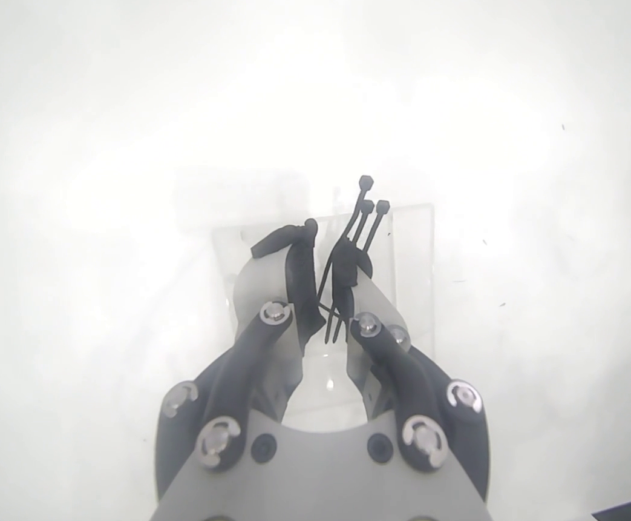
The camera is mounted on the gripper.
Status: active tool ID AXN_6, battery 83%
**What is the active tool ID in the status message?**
AXN_6

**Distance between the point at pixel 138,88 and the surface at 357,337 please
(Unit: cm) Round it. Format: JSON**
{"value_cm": 15}

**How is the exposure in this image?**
Very bright and washed out

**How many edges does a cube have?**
12 edges

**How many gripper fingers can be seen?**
There are two gripper fingers.

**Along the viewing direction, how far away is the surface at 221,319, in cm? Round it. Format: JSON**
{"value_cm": 16}

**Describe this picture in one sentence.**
A two-fingered robot gripper is positioned over some black zip ties and a clear plastic container on a bright white surface.

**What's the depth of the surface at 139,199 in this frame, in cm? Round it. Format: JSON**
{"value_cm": 14}

